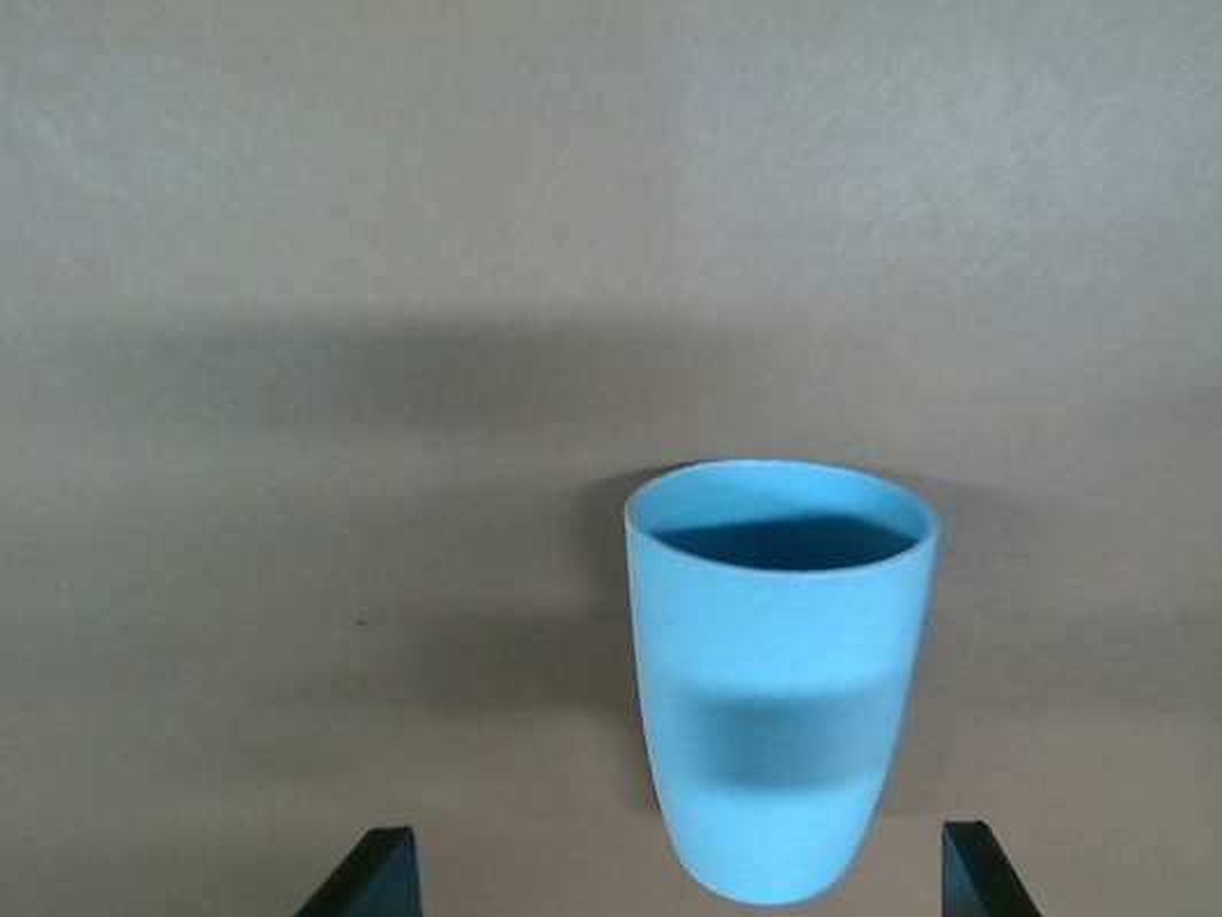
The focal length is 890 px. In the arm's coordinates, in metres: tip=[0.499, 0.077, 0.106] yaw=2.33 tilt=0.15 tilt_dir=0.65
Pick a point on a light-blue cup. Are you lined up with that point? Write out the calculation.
Light-blue cup: at (743, 743)
Going straight down, the gripper lands at: (697, 702)
Error right in the image ≈ 0.011 m
Error up in the image ≈ -0.010 m
Image right, in the arm's axes = (cos(yaw), sin(yaw)) = (cos(2.33), sin(2.33)) = (-0.688, 0.725)
Image up, in the arm's axes = (-sin(yaw), cos(yaw)) = (-0.725, -0.688)
Move = error right × image right + error up × image up = 0.011 × (-0.688, 0.725) + (-0.010) × (-0.725, -0.688) = (0.000, 0.015) m
New position = tip + move = (0.499, 0.077) + (0.000, 0.015) = (0.499, 0.092) m
Distance to move = √(0.000² + 0.015²) = 0.015 m
Lined up (within 0.02 m)? 0.015 < 0.02, so yes
